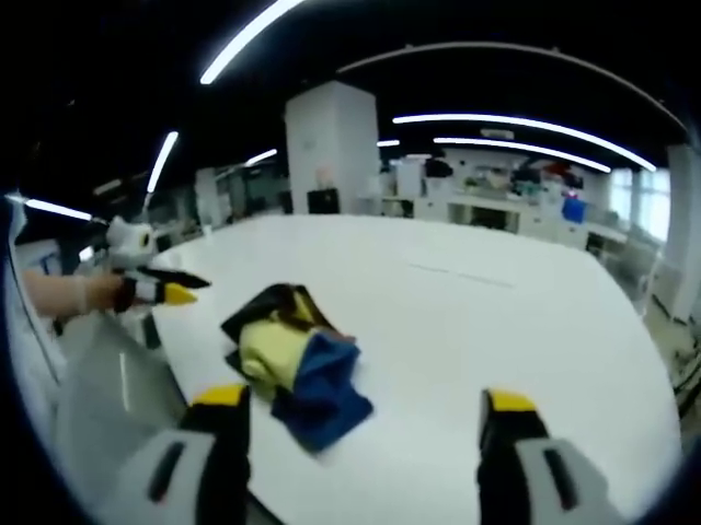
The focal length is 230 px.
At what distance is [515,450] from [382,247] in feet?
2.428

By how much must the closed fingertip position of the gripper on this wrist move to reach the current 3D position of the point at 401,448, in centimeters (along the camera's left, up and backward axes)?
(-2.9, -10.9, -5.3)

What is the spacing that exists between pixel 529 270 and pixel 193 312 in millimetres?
897

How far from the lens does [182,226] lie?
4.262 m

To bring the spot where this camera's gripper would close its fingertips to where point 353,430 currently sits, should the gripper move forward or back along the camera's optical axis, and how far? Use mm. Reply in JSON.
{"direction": "forward", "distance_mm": 79}

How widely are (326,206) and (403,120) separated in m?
3.240

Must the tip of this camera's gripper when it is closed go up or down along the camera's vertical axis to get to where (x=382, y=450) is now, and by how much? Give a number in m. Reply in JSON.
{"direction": "down", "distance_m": 0.110}

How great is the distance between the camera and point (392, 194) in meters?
2.705

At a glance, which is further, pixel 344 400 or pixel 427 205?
pixel 427 205

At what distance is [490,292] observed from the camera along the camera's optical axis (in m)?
0.448

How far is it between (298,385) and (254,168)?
250.97 inches

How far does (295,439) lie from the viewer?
194 millimetres

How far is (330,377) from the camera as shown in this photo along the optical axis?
23.2cm

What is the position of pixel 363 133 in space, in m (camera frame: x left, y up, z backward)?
(-0.031, 2.209, -2.901)

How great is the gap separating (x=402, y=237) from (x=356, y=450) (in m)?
0.788

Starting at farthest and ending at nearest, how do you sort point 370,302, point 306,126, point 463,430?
point 306,126
point 370,302
point 463,430

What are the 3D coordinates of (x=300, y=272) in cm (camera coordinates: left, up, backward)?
(16.3, 2.6, -60.6)

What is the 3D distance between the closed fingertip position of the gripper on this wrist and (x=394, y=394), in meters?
0.146

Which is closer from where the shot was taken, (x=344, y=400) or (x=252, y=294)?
(x=344, y=400)

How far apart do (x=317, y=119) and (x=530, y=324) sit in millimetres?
3305

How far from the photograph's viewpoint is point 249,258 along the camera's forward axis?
0.771 meters

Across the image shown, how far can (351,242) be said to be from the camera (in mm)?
855

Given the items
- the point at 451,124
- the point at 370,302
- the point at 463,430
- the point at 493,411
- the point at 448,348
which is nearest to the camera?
the point at 493,411

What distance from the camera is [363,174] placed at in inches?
123.09

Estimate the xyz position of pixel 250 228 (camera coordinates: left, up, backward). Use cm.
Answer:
(75.3, 37.0, -140.5)

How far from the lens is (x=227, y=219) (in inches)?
204.34

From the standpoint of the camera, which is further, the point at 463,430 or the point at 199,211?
the point at 199,211
